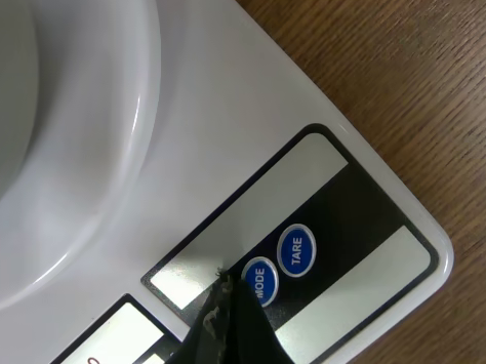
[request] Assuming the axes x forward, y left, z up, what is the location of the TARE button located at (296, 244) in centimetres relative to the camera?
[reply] (9.5, -1.6, -1.8)
